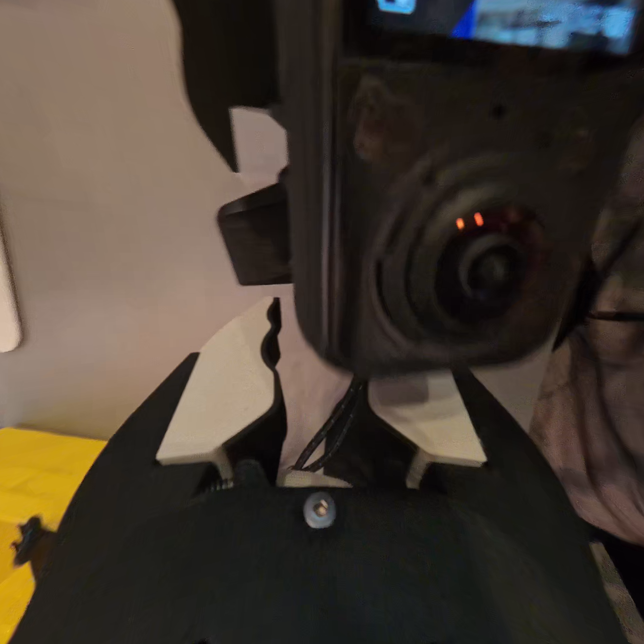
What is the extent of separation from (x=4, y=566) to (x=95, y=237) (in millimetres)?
427

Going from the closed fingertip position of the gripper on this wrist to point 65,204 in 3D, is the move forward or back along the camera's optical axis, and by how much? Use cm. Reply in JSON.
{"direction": "forward", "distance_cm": 10.0}

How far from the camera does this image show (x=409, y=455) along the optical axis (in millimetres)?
63

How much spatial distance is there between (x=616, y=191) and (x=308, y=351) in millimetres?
274

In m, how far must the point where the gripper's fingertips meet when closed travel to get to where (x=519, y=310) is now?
0.10

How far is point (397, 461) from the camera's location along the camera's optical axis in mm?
66

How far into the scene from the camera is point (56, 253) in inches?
10.13

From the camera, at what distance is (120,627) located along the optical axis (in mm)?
37

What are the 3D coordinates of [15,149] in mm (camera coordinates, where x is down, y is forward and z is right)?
(-152, 238, -269)

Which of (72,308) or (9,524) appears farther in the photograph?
(9,524)

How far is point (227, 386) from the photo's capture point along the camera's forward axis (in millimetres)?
79

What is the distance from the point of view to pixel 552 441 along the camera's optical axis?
9.75 inches

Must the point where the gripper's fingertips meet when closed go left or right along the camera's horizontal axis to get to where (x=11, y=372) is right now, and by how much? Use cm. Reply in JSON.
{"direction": "left", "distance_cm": 35.4}

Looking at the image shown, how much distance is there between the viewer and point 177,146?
21.3 centimetres

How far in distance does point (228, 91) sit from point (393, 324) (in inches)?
3.68

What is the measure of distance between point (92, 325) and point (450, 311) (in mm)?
339

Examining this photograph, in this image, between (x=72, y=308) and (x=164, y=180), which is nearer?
(x=164, y=180)

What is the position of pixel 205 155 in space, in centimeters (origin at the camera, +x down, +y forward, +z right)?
(-13.0, 21.1, -9.1)

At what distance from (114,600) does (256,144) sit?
0.13 m

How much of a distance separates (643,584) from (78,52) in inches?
29.39

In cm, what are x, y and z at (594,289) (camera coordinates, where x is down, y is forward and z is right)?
(-2.6, 21.2, 21.4)

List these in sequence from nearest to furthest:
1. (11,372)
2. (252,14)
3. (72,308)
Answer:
(252,14) → (72,308) → (11,372)

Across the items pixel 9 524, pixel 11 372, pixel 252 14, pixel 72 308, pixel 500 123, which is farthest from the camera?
pixel 9 524

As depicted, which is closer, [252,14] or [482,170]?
[482,170]

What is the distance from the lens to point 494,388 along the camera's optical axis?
215 mm

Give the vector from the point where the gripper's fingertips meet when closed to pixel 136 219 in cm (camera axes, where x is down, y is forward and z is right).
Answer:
(-7.8, 9.2, -16.2)

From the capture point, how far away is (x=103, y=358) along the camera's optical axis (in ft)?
0.92
